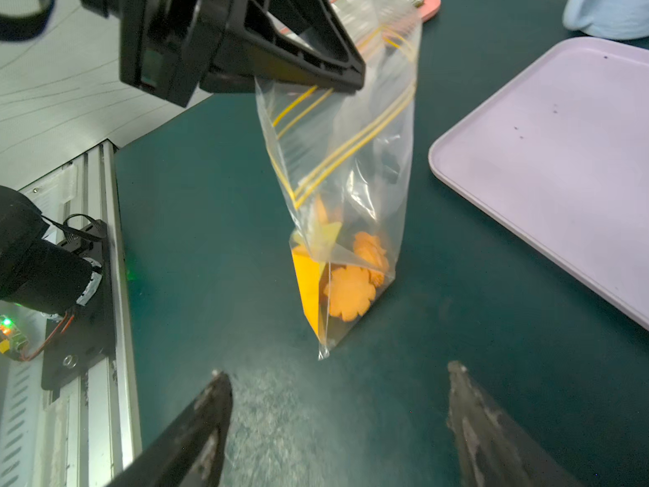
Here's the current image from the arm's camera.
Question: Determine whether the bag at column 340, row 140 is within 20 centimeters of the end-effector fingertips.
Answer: Yes.

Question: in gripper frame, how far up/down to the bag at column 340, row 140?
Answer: 6.3 centimeters up.

